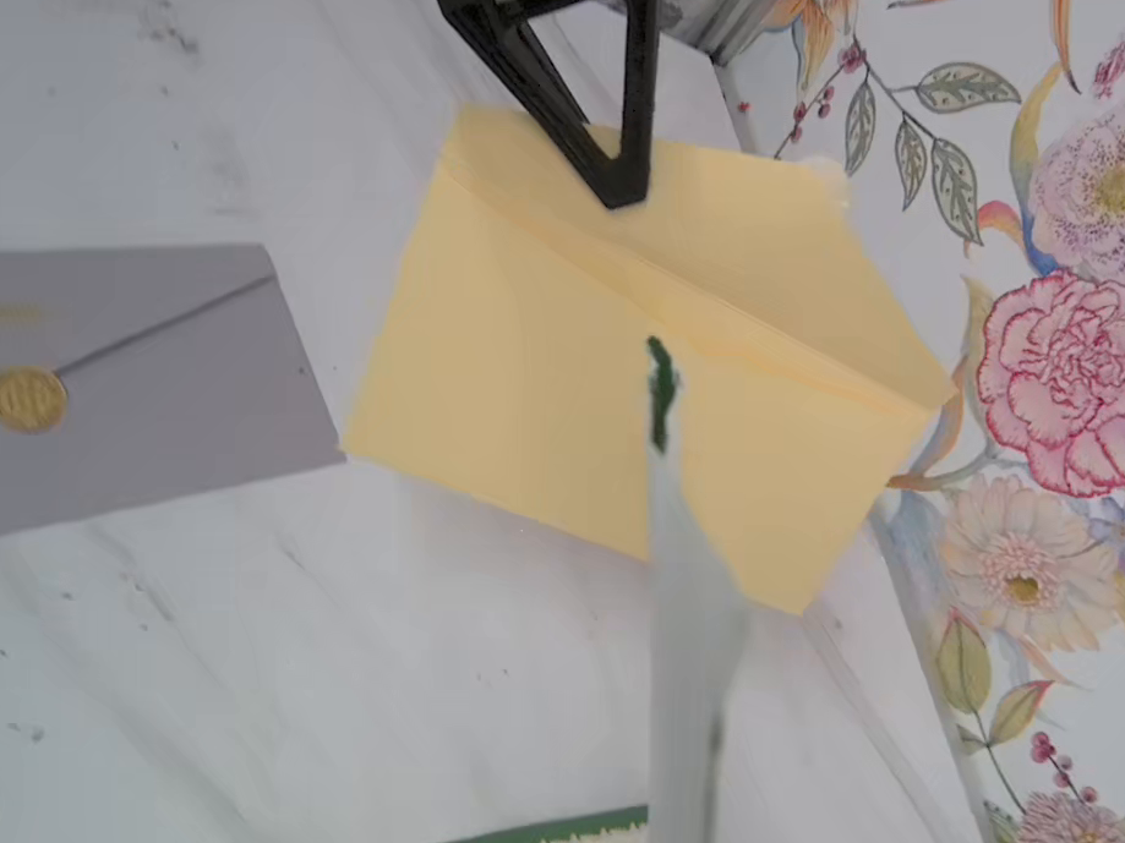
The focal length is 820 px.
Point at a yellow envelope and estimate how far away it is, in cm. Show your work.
Position in the image: (504, 390)
Edge pixels: (408, 249), (920, 435)
Size in the image = sqrt((920 - 408)^2 + (435 - 249)^2) = 545 px
True size: about 18.4 cm
Depth = focal length * true size / size in the image = 820 * 18.4 / 545 = 27.7 cm
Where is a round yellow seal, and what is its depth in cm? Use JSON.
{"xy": [23, 390], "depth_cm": 31.3}
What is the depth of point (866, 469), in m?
0.298
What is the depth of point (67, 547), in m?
0.304
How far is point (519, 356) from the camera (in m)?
0.281
